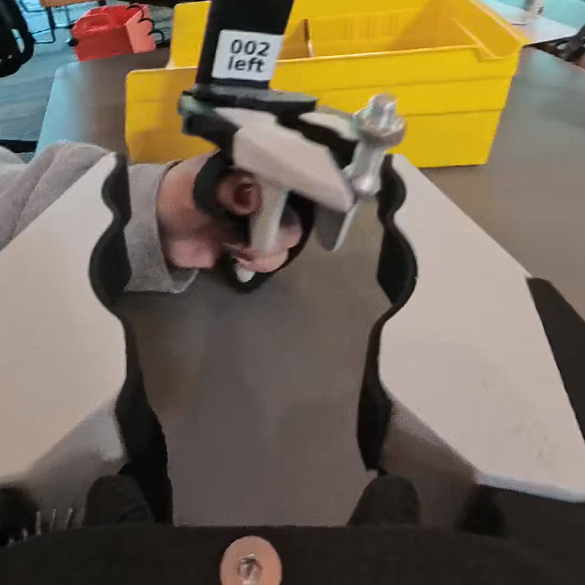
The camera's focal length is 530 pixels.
1. what depth is the spot at pixel <252, 103> at
A rough figure will do. Spell it out.
Twenty-six centimetres
2. Report the depth value at the spot at pixel <560, 374>. A rough figure will do. Spell it out.
Eight centimetres
3. Which one is less deep in the scene, the spot at pixel <139, 506> or the spot at pixel <176, 400>?
The spot at pixel <139, 506>
4. Camera-to-spot at pixel <255, 572> range? A rough figure will do. Spell it out.
Six centimetres
